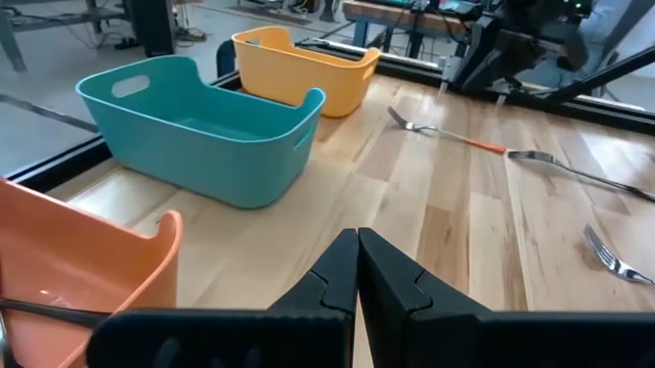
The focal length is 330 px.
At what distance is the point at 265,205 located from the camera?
30.2 centimetres

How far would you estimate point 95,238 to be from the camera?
0.206 metres

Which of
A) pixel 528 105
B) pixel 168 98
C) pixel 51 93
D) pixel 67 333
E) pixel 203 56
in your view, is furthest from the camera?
pixel 203 56

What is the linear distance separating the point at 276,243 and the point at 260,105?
0.178 metres

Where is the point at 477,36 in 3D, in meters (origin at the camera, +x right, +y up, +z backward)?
(0.179, 0.183, -0.398)

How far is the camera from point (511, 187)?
14.93 inches

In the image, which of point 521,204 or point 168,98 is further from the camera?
point 168,98

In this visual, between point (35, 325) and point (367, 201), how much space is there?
10.08 inches

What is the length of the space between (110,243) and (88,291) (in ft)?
0.119

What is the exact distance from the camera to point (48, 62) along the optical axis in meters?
2.758

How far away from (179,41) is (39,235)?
3.938 m

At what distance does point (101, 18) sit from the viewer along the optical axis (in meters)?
3.292

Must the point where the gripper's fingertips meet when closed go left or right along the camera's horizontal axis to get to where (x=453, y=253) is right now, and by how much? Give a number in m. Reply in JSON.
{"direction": "right", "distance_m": 0.096}

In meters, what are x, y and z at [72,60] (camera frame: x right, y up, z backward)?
(-2.245, 1.103, -2.859)

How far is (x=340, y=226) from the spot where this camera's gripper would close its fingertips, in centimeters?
18.4

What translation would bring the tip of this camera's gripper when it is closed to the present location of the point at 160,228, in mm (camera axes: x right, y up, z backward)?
(-105, -4, -74)

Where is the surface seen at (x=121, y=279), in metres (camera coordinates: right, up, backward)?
(-0.134, -0.060, -0.211)

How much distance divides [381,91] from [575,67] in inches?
11.81

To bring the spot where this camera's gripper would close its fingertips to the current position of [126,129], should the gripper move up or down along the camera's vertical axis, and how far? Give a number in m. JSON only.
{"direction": "up", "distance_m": 0.067}

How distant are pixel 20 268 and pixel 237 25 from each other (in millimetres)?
4699

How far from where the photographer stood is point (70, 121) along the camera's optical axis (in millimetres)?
2061

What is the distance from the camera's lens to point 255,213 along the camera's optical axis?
29.3 cm

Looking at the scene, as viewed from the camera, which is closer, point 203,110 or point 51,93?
point 203,110

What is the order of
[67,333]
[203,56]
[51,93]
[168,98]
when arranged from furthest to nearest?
[203,56] > [51,93] > [168,98] > [67,333]

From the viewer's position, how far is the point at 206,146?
25.0 centimetres

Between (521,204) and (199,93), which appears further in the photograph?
(199,93)

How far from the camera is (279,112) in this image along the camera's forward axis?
14.50 inches
